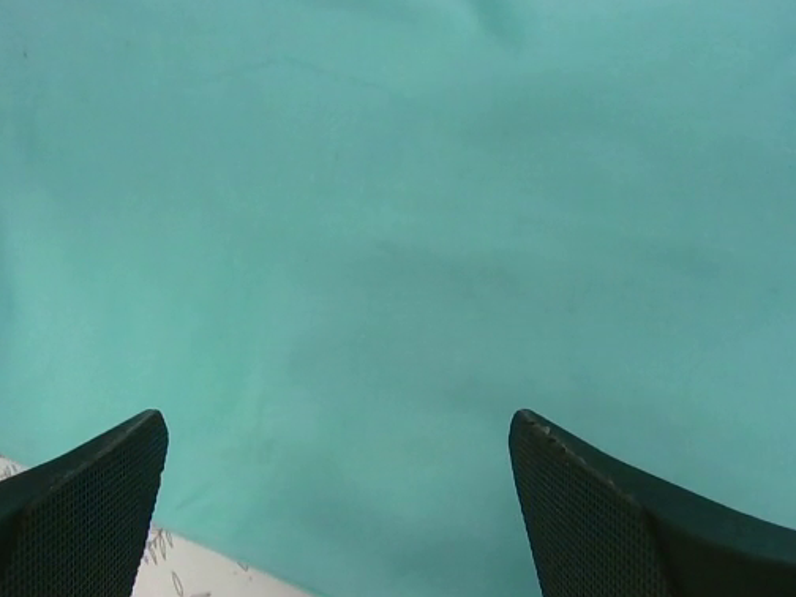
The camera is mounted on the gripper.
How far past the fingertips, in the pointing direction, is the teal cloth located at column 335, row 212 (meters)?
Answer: That'd be 0.097 meters.
